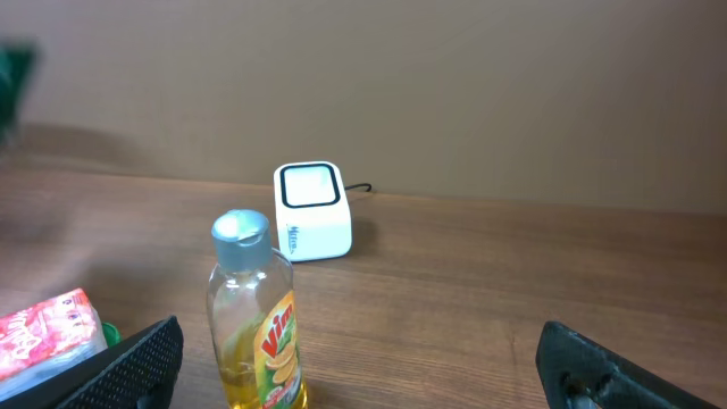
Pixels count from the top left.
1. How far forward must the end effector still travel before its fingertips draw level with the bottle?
3.7 inches
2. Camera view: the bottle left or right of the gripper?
left
